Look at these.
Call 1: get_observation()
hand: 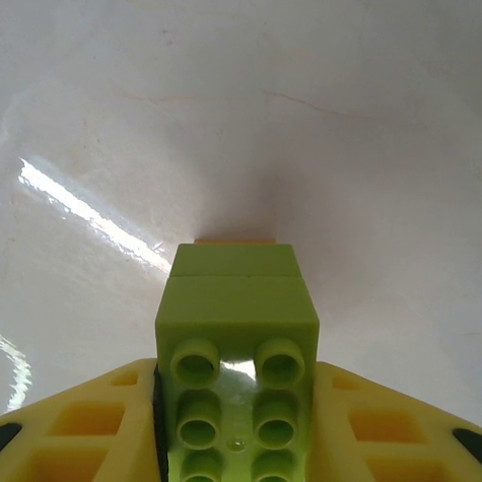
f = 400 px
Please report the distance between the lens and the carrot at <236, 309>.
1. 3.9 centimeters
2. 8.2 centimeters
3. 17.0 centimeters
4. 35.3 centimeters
2

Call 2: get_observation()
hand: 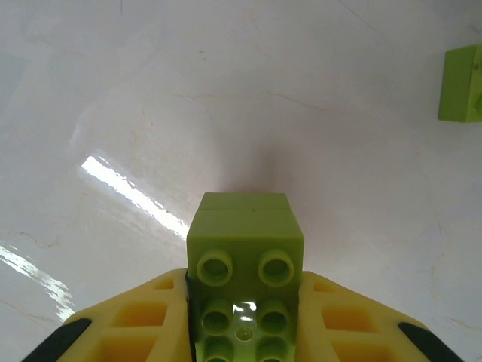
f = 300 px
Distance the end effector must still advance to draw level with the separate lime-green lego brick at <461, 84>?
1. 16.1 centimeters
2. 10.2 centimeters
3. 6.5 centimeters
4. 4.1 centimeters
3

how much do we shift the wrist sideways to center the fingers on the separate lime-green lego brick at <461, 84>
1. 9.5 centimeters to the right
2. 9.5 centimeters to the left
1

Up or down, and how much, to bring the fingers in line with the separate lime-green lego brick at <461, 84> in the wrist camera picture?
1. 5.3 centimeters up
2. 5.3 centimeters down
1

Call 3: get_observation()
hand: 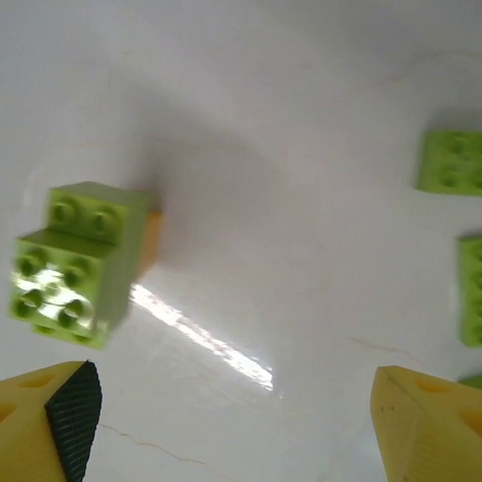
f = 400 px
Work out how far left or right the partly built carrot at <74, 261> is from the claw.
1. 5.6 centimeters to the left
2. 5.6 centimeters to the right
1

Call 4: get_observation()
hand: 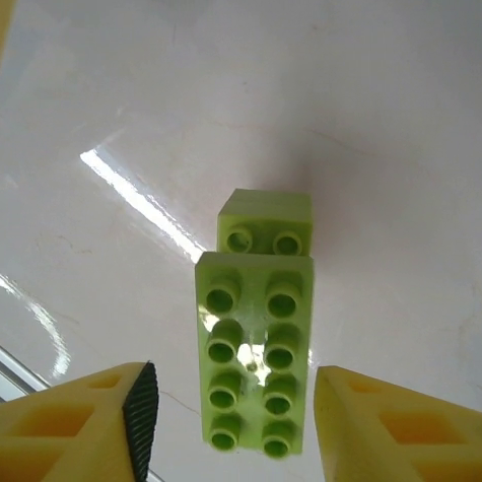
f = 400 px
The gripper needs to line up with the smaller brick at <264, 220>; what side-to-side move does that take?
1.0 centimeters to the right

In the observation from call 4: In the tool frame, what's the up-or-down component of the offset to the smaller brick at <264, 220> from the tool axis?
1.8 centimeters up

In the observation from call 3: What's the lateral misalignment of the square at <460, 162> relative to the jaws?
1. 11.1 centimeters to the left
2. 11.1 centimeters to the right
2

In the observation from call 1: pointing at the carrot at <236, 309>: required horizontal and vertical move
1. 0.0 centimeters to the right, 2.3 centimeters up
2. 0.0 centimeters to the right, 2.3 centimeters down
1

